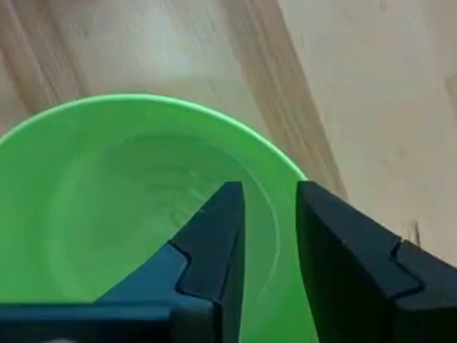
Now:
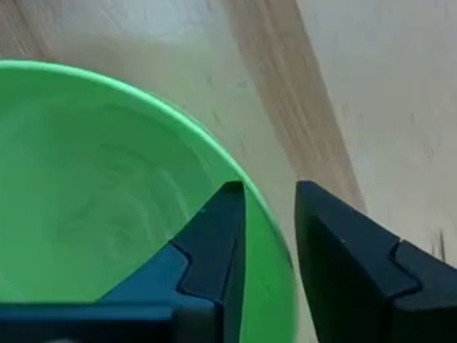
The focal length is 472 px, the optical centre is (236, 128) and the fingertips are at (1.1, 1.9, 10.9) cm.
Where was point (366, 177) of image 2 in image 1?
[349, 175]
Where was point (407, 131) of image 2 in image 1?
[383, 133]
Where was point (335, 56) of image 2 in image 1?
[319, 69]
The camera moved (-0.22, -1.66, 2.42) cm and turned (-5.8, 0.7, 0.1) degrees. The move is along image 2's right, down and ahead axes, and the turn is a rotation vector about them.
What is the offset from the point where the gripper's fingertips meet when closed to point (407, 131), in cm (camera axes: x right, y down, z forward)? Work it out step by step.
Same point in image 1: (383, 133)
Lens distortion: small
Corrected for the turn = (383, 133) rotated by (5.8, -0.7, -0.1) degrees = (377, 85)
Shift in y = 85 − 131 = -46 px
Pixels from centre = 85 − 128 = -43 px
Depth = (focal length × move down − pixels from centre × move ahead) / shift = (472 × (-1.66) − (-43) × 2.42) / (-46) = (-783.52 − (-104.06)) / (-46) = -679.46 / (-46) = 14.8 cm
Right of the camera = (x − centre x) × depth / focal length = (407 − 236) × 14.8 / 472 = 5.4 cm
Down from the camera = (y − centre y) × depth / focal length = (131 − 128) × 14.8 / 472 = 0.1 cm
Offset = (right, down, depth) − fingertips = (5.4, 0.1, 14.8) − (1.1, 1.9, 10.9) = (4.3, -1.8, 3.9) cm
Between the fingers? no
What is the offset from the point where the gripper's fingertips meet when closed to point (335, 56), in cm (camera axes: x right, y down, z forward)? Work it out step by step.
Same point in image 1: (319, 69)
Lens distortion: small
Corrected for the turn = (319, 69) rotated by (5.8, -0.7, -0.1) degrees = (314, 20)
Shift in y = 20 − 56 = -36 px
Pixels from centre = 20 − 128 = -108 px
Depth = (focal length × move down − pixels from centre × move ahead) / shift = (472 × (-1.66) − (-108) × 2.42) / (-36) = (-783.52 − (-261.36)) / (-36) = -522.16 / (-36) = 14.5 cm
Right of the camera = (x − centre x) × depth / focal length = (335 − 236) × 14.5 / 472 = 3.0 cm
Down from the camera = (y − centre y) × depth / focal length = (56 − 128) × 14.5 / 472 = -2.2 cm
Offset = (right, down, depth) − fingertips = (3.0, -2.2, 14.5) − (1.1, 1.9, 10.9) = (1.9, -4.1, 3.6) cm
Between the fingers? no
